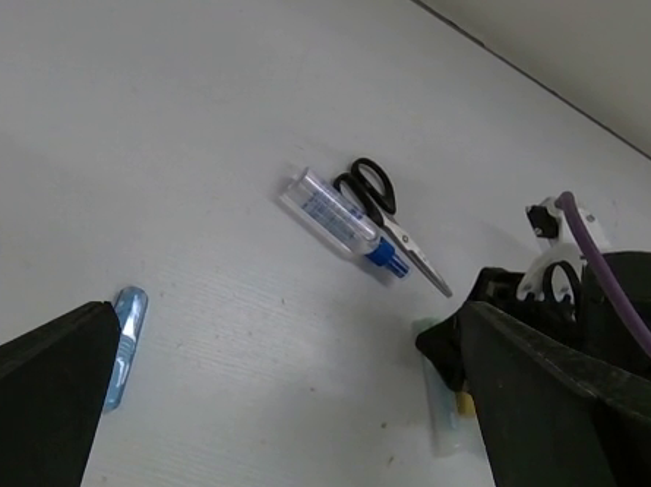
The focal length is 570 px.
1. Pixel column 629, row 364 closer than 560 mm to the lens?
Yes
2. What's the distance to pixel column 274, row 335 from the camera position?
About 446 mm
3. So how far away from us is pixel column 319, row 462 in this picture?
About 428 mm
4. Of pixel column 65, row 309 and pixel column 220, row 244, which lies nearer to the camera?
Pixel column 65, row 309
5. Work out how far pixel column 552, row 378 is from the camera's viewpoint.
About 96 mm
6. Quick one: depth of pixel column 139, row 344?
About 392 mm
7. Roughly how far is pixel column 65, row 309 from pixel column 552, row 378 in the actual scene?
About 352 mm
